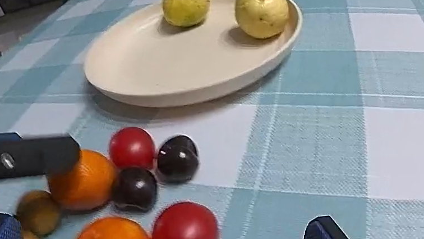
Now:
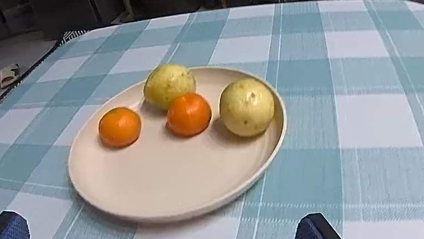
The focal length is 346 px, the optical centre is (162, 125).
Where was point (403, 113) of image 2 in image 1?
[418, 28]
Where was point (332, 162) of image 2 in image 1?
[350, 61]
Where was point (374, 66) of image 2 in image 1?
out of view
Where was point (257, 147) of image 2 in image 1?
[273, 45]
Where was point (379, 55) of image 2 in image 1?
out of view
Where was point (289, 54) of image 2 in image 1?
out of view
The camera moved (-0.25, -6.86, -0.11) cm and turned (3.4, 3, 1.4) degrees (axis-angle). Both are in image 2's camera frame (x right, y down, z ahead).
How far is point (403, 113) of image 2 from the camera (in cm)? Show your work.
Match in image 1: (418, 28)
Lens distortion: too large to triangulate
Estimated depth ≈ 26.1 cm
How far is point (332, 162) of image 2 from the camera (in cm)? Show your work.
Match in image 1: (350, 61)
Lens distortion: too large to triangulate
Estimated depth ≈ 24.9 cm
